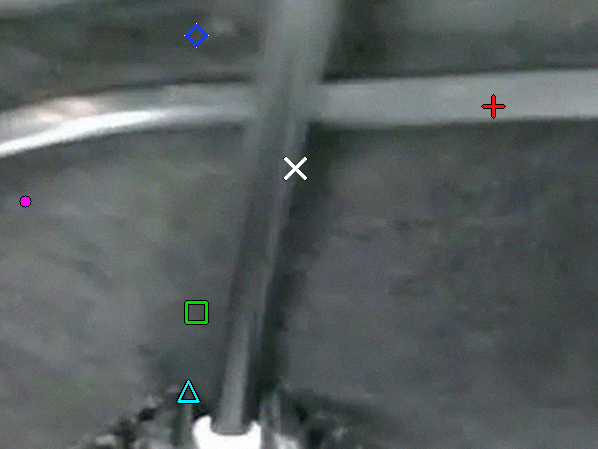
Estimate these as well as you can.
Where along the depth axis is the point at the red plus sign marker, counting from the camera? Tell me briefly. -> Somewhere near 0.100 m.
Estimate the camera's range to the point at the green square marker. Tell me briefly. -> The depth is 0.112 m.
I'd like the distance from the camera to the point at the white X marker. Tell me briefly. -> The point at the white X marker sits about 0.103 m away.
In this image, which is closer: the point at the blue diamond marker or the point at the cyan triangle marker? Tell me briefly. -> The point at the blue diamond marker is nearer.
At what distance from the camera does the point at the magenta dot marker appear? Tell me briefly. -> 0.105 m.
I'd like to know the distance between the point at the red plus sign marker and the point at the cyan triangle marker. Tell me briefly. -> Around 0.052 m.
